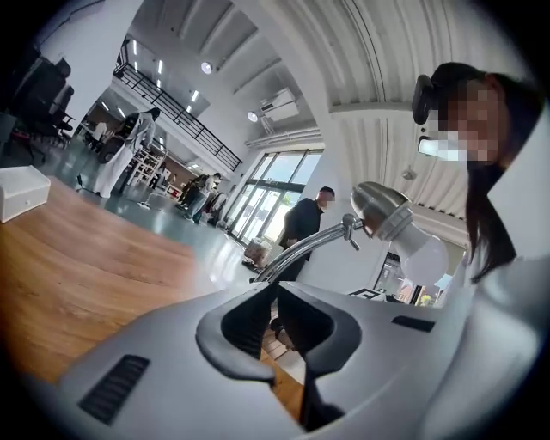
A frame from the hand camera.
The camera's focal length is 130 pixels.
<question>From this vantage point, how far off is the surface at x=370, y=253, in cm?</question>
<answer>About 211.0 cm</answer>
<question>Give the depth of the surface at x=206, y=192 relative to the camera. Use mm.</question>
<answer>About 3463 mm</answer>
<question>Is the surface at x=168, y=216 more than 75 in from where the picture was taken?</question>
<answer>Yes</answer>
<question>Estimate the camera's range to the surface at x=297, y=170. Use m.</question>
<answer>About 4.541 m</answer>
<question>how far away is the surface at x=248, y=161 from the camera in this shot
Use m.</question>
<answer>About 6.229 m</answer>
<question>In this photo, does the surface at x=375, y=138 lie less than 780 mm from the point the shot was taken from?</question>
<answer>No</answer>
